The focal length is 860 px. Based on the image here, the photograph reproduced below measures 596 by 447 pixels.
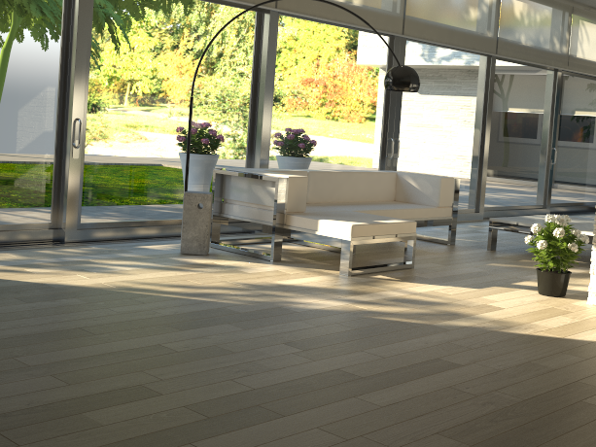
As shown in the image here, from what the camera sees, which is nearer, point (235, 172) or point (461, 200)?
point (235, 172)

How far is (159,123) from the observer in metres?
7.31

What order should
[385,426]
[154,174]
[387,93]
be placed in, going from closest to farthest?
1. [385,426]
2. [154,174]
3. [387,93]

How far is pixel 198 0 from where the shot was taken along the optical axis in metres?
7.41

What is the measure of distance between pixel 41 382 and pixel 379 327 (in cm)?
187

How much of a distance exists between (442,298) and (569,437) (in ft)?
8.06

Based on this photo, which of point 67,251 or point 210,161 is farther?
point 210,161

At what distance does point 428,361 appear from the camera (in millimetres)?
4029

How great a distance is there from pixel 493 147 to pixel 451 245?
3184 millimetres

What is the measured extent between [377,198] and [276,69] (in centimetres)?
155

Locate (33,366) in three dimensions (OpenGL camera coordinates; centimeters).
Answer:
(-107, -58, -362)

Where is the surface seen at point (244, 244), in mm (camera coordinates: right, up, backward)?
(-450, -174, -7410)

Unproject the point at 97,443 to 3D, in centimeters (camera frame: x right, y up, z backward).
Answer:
(-63, -70, -285)

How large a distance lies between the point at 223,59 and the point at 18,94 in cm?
190

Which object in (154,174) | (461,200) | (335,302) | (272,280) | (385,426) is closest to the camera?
(385,426)

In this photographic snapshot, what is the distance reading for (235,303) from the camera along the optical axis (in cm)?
504

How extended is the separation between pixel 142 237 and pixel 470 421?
4532 millimetres

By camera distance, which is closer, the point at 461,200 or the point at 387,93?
the point at 387,93

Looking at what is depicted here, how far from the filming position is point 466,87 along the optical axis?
10.2 metres

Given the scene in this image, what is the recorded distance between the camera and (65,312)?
459 centimetres

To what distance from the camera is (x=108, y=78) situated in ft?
22.7

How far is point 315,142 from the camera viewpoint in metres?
8.52

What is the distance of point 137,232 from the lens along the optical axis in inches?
286
